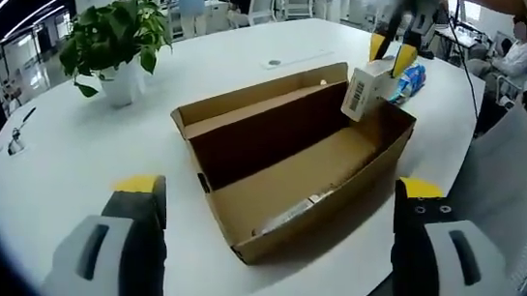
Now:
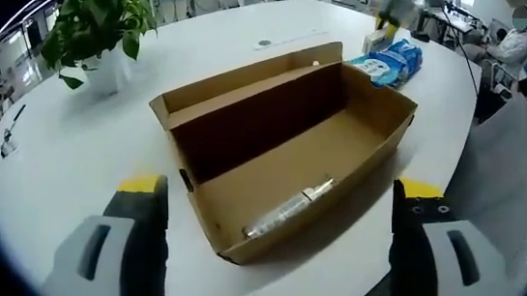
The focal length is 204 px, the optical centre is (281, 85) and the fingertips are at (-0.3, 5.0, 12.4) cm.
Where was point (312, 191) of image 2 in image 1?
[317, 197]
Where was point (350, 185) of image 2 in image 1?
[352, 192]
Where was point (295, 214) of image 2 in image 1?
[300, 213]
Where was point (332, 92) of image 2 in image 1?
[337, 109]
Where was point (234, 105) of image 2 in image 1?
[247, 120]
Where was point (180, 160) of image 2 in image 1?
[198, 165]
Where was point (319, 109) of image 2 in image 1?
[325, 125]
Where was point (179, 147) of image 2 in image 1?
[196, 155]
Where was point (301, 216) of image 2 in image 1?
[305, 216]
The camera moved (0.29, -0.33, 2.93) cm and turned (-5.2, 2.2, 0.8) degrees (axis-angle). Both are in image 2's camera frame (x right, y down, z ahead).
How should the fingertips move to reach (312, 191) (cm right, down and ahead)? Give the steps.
Match in image 1: (317, 197)
Lens distortion: too large to triangulate
Depth ≈ 21.2 cm
Right of the camera ≈ 3.6 cm
Down from the camera ≈ 12.1 cm
Offset = (right, down, depth) − fingertips = (3.6, 12.1, 21.2) − (-0.3, 5.0, 12.4) = (3.9, 7.1, 8.8) cm
Between the fingers? no
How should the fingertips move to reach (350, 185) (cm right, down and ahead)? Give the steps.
Match in image 1: (352, 192)
Lens distortion: too large to triangulate
Depth ≈ 19.9 cm
Right of the camera ≈ 7.7 cm
Down from the camera ≈ 11.0 cm
Offset = (right, down, depth) − fingertips = (7.7, 11.0, 19.9) − (-0.3, 5.0, 12.4) = (8.0, 6.0, 7.5) cm
Between the fingers? no
